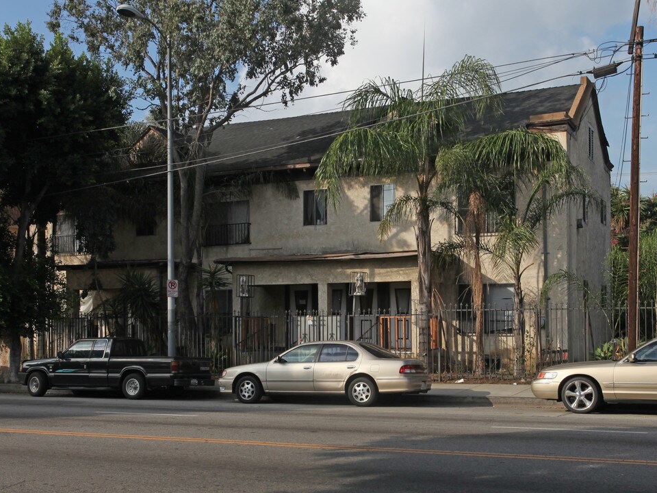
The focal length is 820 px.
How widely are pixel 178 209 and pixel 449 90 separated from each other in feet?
34.4

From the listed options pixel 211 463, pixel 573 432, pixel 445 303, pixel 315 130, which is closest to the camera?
pixel 211 463

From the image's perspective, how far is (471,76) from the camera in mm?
20254

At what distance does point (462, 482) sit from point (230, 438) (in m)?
4.06

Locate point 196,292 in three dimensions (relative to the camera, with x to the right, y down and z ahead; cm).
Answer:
(-440, 154, 2703)

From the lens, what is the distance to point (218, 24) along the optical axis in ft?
76.0

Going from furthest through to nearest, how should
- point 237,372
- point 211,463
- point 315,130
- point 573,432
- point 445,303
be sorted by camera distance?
point 315,130, point 445,303, point 237,372, point 573,432, point 211,463

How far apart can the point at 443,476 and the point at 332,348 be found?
8.69 m

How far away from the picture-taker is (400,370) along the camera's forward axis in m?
16.0

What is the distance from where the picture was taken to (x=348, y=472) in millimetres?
8429

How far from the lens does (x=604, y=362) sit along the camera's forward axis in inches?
580

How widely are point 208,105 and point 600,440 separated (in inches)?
670

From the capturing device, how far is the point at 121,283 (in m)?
28.2

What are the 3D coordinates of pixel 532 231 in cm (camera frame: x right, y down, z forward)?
(498, -36, 2024)

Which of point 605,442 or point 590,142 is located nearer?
point 605,442

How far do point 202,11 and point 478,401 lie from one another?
13.3m

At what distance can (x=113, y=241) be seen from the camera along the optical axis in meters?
26.9

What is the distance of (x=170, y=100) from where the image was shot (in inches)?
825

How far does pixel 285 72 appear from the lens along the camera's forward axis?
2500cm

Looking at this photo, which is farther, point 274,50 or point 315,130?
point 315,130

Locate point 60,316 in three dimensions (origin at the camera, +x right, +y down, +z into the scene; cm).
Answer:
(-796, 208, 2399)

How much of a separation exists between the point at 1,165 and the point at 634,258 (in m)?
15.5

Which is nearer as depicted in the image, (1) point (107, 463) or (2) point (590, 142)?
(1) point (107, 463)
